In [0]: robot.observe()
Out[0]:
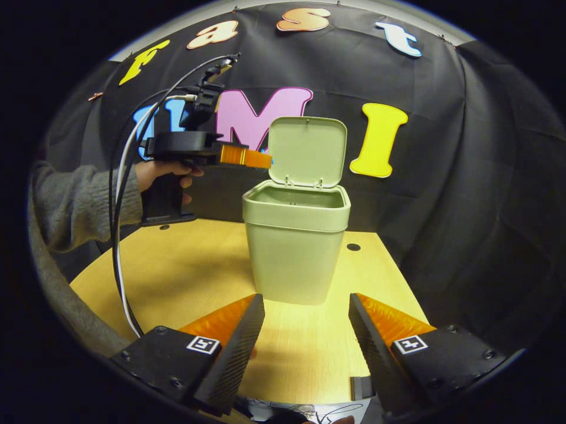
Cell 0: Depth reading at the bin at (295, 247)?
As far as I can tell, the bin at (295, 247) is 334 mm from the camera.
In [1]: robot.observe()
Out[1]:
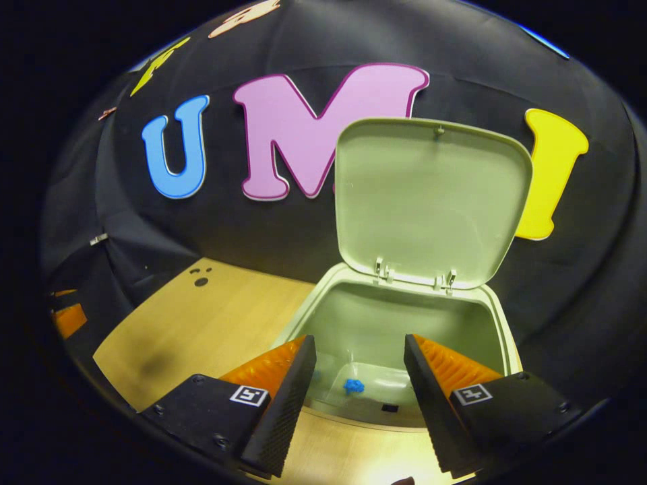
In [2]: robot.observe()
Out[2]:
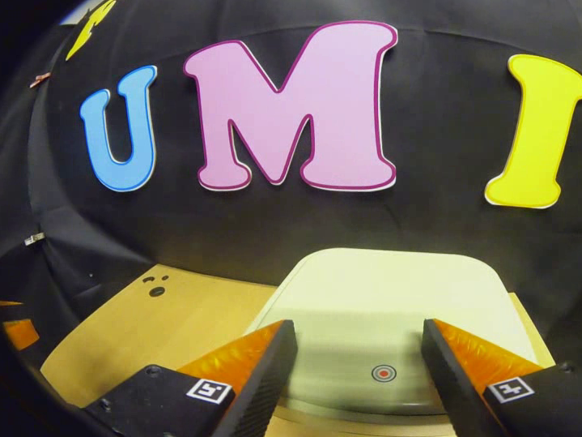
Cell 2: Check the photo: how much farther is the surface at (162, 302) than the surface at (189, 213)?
The difference in camera distance, the surface at (162, 302) minus the surface at (189, 213), is 84 mm.
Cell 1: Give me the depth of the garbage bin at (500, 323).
The camera sees the garbage bin at (500, 323) at a depth of 142 mm.
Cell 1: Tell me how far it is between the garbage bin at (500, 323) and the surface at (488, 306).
The direct distance between the garbage bin at (500, 323) and the surface at (488, 306) works out to 36 mm.
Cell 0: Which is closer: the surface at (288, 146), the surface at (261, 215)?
Of the surface at (288, 146) and the surface at (261, 215), nearest the camera position is the surface at (261, 215).
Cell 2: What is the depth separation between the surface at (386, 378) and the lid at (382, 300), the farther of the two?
From the viewpoint, the lid at (382, 300) is farther than the surface at (386, 378) by approximately 74 mm.
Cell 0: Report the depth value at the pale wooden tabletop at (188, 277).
Along the camera's viewing axis, the pale wooden tabletop at (188, 277) is 486 mm out.
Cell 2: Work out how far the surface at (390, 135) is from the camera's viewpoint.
From the lens, the surface at (390, 135) is about 324 mm away.
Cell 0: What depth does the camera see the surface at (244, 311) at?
Measured from the camera, the surface at (244, 311) is 114 mm away.
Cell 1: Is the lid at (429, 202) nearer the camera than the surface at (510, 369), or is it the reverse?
Out of the lid at (429, 202) and the surface at (510, 369), closest to the camera is the surface at (510, 369).
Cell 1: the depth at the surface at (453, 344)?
The distance between the lens and the surface at (453, 344) is 240 mm.
